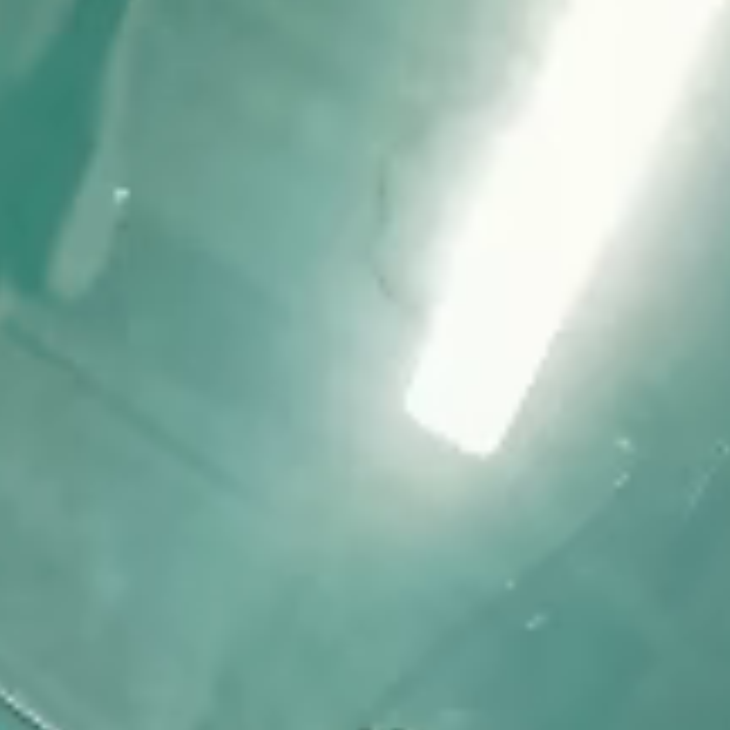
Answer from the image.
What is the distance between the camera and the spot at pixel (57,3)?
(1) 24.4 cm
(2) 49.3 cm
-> 2
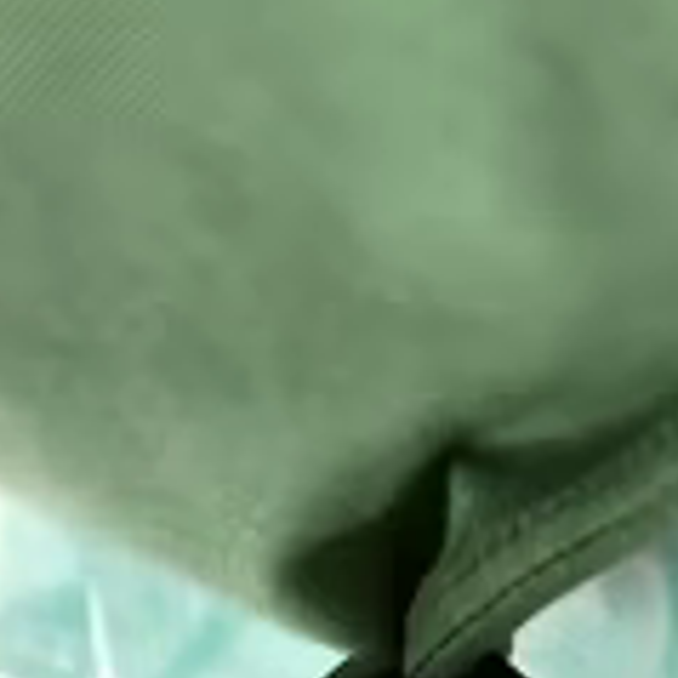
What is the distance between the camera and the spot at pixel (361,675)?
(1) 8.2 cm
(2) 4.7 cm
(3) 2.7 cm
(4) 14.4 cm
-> 4
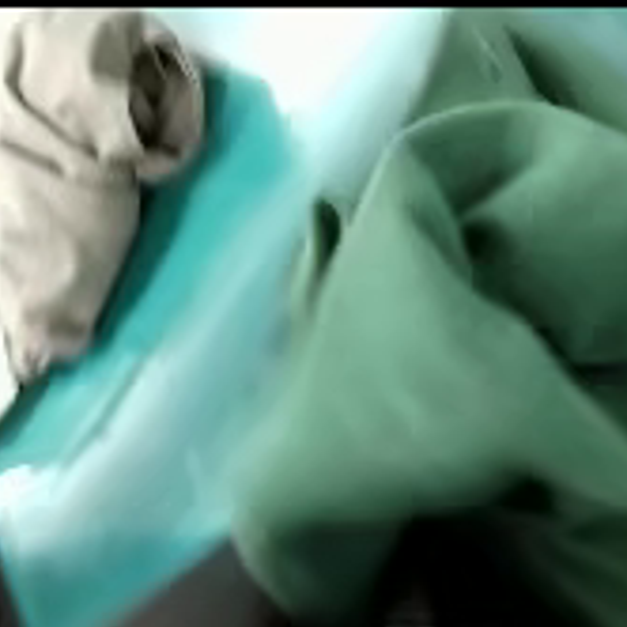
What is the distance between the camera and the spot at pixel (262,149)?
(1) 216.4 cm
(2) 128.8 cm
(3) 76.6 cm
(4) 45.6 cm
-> 4
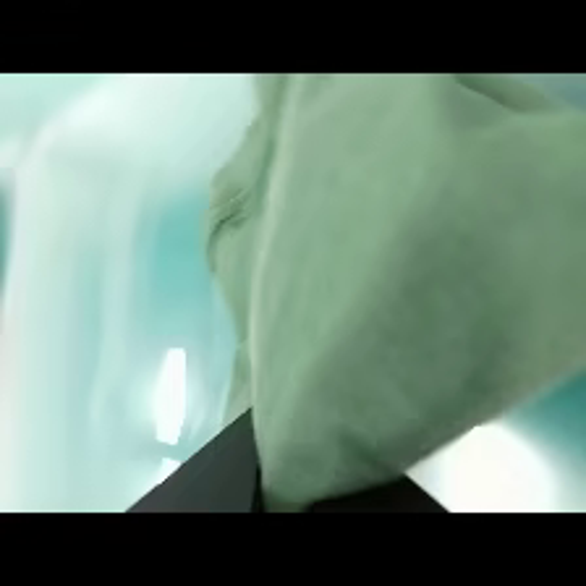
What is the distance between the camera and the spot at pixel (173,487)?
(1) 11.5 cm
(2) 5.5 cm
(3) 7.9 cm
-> 1
